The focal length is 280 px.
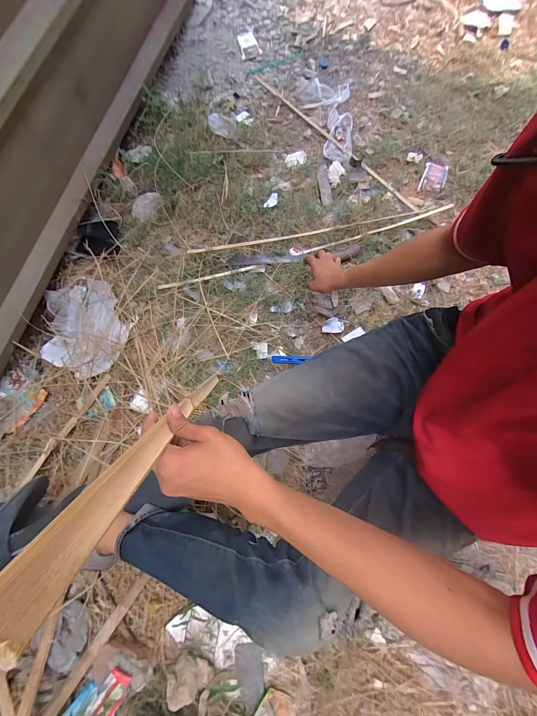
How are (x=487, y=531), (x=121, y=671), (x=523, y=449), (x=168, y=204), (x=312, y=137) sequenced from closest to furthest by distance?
(x=523, y=449) → (x=487, y=531) → (x=121, y=671) → (x=168, y=204) → (x=312, y=137)

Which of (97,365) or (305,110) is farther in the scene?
(305,110)

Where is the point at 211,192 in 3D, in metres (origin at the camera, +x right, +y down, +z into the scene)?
(-0.179, -0.521, 0.883)

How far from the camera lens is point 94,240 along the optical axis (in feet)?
2.987

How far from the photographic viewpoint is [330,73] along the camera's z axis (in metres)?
1.040

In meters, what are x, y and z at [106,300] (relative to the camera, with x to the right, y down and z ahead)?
(-0.473, -0.169, 0.822)

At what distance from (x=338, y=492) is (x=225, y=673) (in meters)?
0.465

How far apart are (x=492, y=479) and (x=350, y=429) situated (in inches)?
8.16

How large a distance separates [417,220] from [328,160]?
0.358 meters

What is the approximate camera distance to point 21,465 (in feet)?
2.399

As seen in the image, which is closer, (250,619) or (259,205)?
(250,619)

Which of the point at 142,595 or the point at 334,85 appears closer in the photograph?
the point at 142,595

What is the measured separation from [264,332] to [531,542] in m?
0.661

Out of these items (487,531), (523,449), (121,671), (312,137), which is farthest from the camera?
(312,137)

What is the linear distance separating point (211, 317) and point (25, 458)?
0.609 metres

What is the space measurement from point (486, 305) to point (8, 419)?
43.41 inches

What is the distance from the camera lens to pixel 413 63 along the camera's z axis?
1.050 meters

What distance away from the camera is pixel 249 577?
43.6 centimetres

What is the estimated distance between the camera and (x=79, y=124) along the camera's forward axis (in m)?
0.766

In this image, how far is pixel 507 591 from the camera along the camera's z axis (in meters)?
0.616

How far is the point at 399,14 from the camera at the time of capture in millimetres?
1105

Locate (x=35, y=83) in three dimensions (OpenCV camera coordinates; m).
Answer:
(-0.509, -0.601, 0.615)

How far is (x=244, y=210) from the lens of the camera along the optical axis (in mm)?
861
